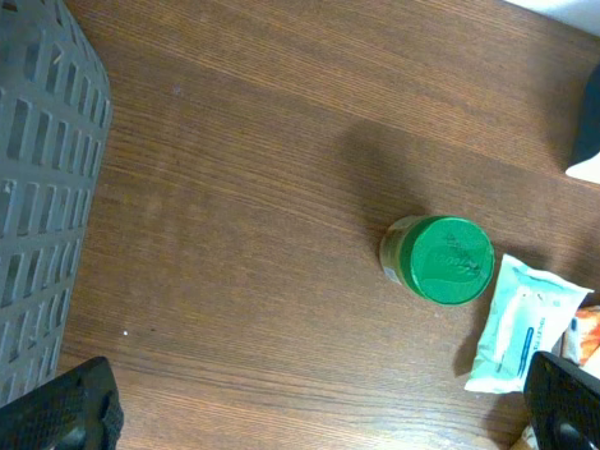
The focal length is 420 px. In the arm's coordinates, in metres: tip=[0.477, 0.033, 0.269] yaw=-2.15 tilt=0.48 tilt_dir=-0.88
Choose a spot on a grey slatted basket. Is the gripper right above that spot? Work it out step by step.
Grey slatted basket: at (14, 114)
Spot straight below the gripper: (275, 268)
Offset right in the image: about -0.124 m
Offset up in the image: about 0.085 m
Image right, in the arm's axes = (cos(yaw), sin(yaw)) = (cos(-2.15), sin(-2.15)) = (-0.547, -0.837)
Image up, in the arm's axes = (-sin(yaw), cos(yaw)) = (0.837, -0.547)
Move = offset right * image right + offset up * image up = -0.124 * (-0.547, -0.837) + 0.085 * (0.837, -0.547) = (0.139, 0.057) m
New position = tip + move = (0.477, 0.033) + (0.139, 0.057) = (0.616, 0.090) m
Length of the move = sqrt(0.139^2 + 0.057^2) = 0.150 m
Lined up (within 0.02 m)? 0.150 >= 0.02, so no
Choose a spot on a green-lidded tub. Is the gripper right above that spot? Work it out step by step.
Green-lidded tub: at (434, 247)
Spot straight below the gripper: (275, 268)
Offset right in the image: about 0.109 m
Offset up in the image: about 0.023 m
Image right, in the arm's axes = (cos(yaw), sin(yaw)) = (cos(-2.15), sin(-2.15)) = (-0.547, -0.837)
Image up, in the arm's axes = (-sin(yaw), cos(yaw)) = (0.837, -0.547)
Move = offset right * image right + offset up * image up = 0.109 * (-0.547, -0.837) + 0.023 * (0.837, -0.547) = (-0.040, -0.104) m
New position = tip + move = (0.477, 0.033) + (-0.040, -0.104) = (0.437, -0.071) m
Length of the move = sqrt((-0.040)^2 + (-0.104)^2) = 0.111 m
Lined up (within 0.02 m)? 0.111 >= 0.02, so no
